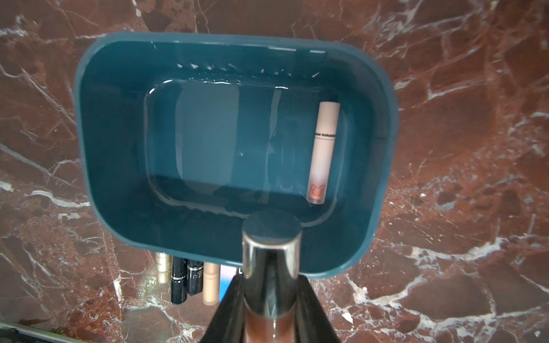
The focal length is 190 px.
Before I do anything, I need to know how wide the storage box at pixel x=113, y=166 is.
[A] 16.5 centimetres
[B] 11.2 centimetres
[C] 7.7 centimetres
A
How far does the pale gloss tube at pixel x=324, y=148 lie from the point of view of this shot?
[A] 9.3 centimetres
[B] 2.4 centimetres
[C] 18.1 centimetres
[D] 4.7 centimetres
C
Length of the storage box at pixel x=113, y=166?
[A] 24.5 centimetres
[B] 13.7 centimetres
A
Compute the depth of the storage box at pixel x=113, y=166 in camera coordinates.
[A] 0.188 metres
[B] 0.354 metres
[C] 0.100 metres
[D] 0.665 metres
A
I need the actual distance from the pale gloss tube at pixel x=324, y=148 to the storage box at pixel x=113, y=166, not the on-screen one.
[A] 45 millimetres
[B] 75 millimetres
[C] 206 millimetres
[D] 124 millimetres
C
